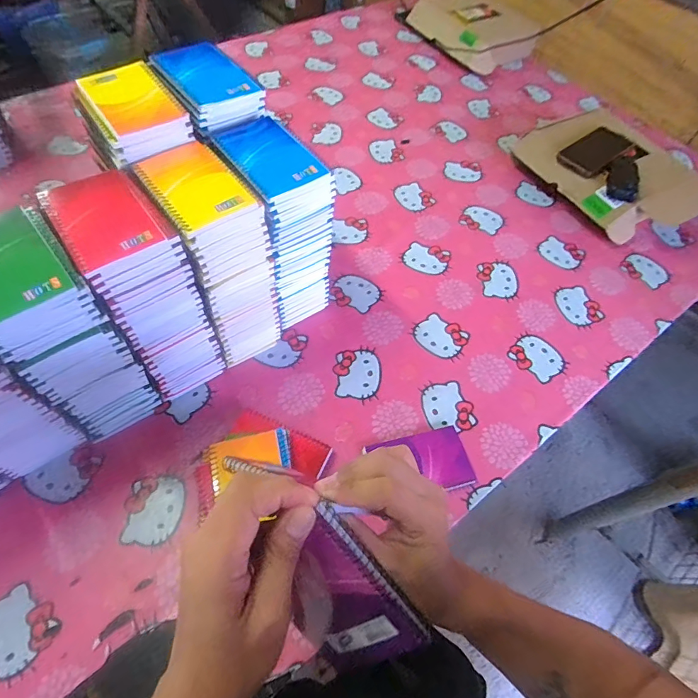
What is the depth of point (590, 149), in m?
0.83
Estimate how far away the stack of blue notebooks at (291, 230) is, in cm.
60.2
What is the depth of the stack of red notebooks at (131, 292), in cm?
53.0
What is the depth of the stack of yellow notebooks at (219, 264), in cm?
56.3
